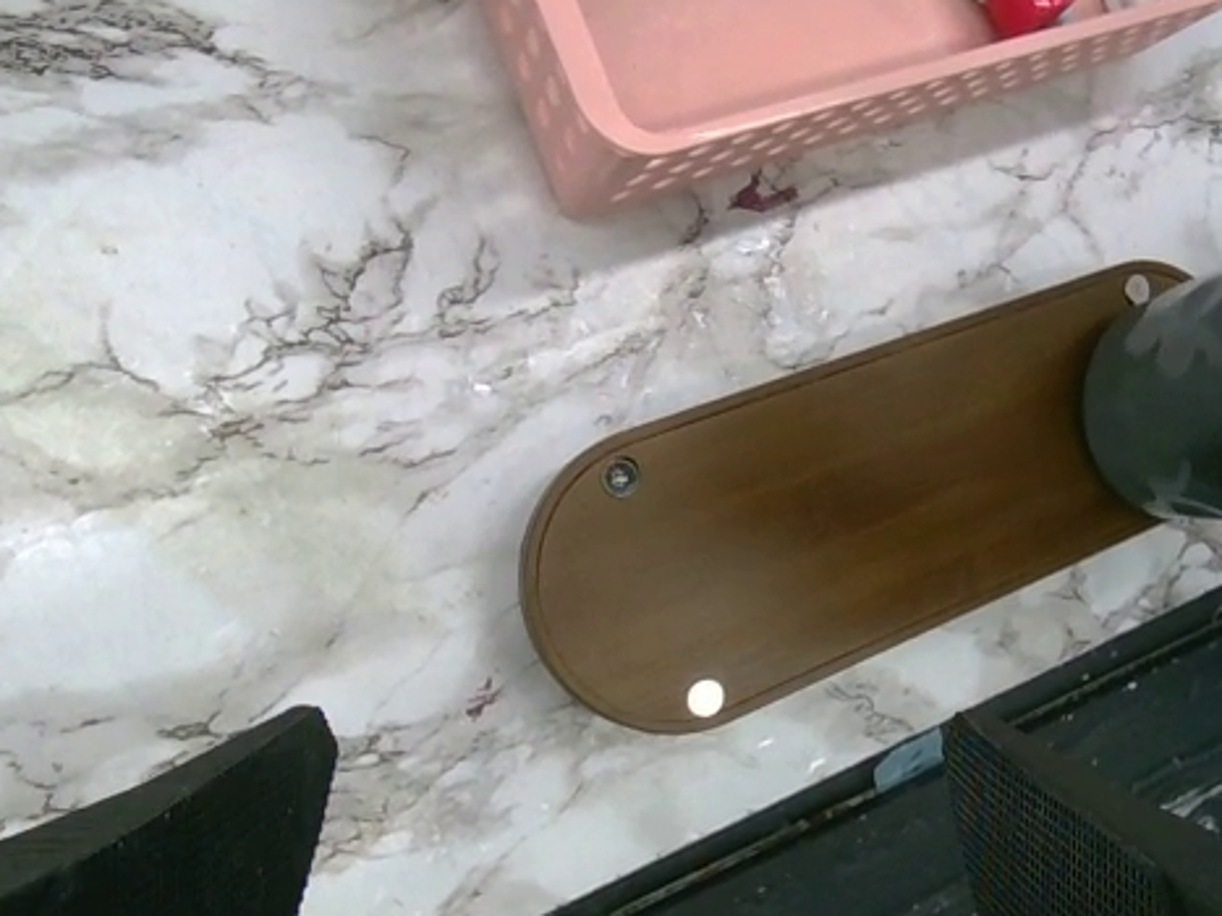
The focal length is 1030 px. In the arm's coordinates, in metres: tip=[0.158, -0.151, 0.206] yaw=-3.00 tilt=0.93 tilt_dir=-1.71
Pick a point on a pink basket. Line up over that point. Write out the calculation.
Pink basket: at (665, 77)
Going straight down, the gripper lands at: (453, 665)
Error right in the picture ≈ 0.071 m
Error up in the picture ≈ 0.202 m
Picture right, in the arm's axes = (cos(yaw), sin(yaw)) = (cos(-3.00), sin(-3.00)) = (-0.990, -0.141)
Picture up, in the arm's axes = (-sin(yaw), cos(yaw)) = (0.141, -0.990)
Move = error right × picture right + error up × picture up = 0.071 × (-0.990, -0.141) + 0.202 × (0.141, -0.990) = (-0.042, -0.210) m
Target = tip + move = (0.158, -0.151) + (-0.042, -0.210) = (0.116, -0.361) m
Length of the move = √((-0.042)² + (-0.210)²) = 0.214 m
Lined up already (within 0.02 m)? 0.214 ≥ 0.02, so no
